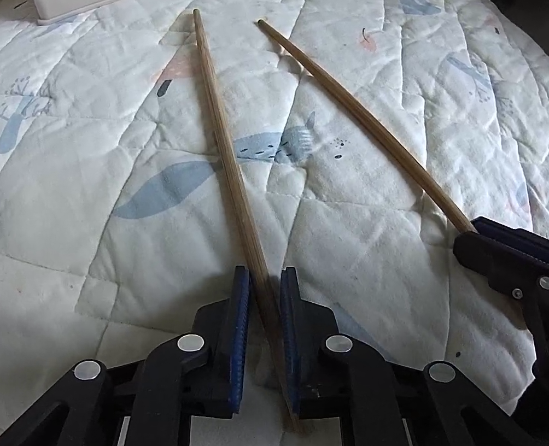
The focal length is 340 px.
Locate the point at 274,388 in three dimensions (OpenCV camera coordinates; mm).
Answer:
(0, 60, 112)

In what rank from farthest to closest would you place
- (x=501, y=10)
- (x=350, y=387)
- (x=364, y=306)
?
(x=501, y=10)
(x=364, y=306)
(x=350, y=387)

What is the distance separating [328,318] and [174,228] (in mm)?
71

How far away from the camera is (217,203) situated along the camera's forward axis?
13.8 centimetres

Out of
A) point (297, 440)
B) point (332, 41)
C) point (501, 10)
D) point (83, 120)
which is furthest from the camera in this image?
point (501, 10)

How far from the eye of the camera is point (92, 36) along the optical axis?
0.581 feet

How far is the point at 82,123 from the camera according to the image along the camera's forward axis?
14.8 cm

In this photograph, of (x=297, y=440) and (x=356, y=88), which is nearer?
(x=297, y=440)

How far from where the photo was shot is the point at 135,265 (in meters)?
0.124

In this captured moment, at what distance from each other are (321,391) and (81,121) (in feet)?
0.533

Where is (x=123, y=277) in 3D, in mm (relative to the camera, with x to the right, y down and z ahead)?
(-59, 22, 122)

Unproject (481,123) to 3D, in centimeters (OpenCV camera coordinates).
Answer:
(13.1, -6.0, 17.7)

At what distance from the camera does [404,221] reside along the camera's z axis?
5.69 inches

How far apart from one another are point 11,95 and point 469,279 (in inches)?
10.79

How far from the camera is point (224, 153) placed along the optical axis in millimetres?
145

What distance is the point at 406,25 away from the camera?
213mm

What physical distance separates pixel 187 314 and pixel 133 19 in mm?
196

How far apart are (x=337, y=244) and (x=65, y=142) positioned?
0.457 ft

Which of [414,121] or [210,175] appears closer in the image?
[210,175]

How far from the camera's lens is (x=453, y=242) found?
0.143 metres

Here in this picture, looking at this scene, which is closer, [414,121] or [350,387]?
[350,387]

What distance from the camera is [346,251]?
136mm

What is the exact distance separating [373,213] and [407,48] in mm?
137
